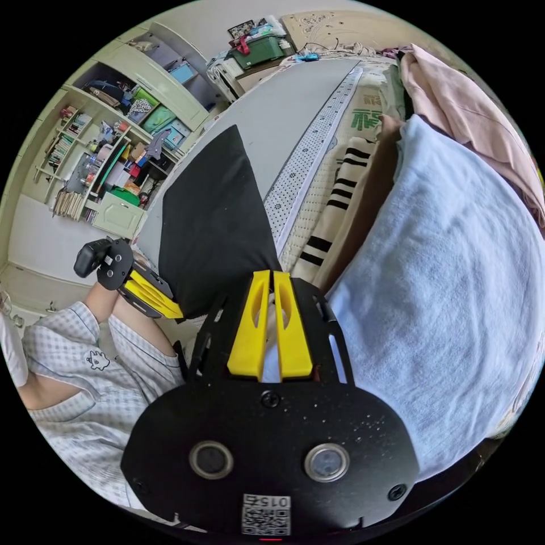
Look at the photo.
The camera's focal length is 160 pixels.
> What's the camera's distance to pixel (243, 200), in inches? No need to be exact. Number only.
8
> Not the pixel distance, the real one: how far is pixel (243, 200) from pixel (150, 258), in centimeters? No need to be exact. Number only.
31
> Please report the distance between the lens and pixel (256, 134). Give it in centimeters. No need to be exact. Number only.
29
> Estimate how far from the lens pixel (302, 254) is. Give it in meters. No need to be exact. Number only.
0.20
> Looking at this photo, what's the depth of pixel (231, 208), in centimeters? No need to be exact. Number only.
21
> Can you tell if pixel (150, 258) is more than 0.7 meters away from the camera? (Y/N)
N.
